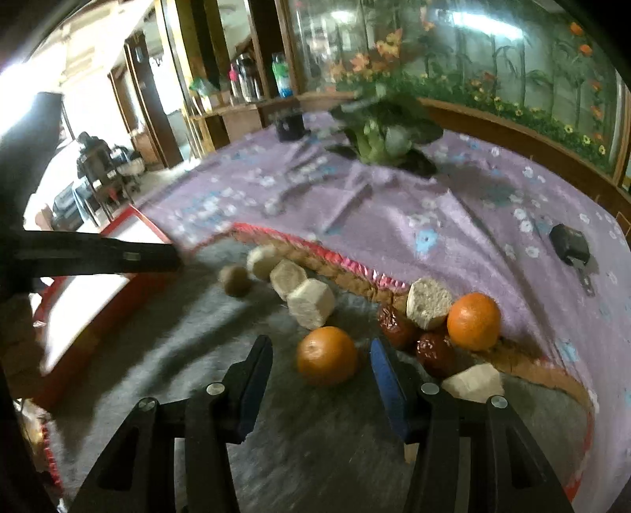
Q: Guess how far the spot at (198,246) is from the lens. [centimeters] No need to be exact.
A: 23
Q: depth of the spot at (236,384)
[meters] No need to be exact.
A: 0.08
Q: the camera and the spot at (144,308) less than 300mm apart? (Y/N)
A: Y
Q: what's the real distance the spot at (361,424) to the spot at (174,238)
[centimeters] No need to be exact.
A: 29
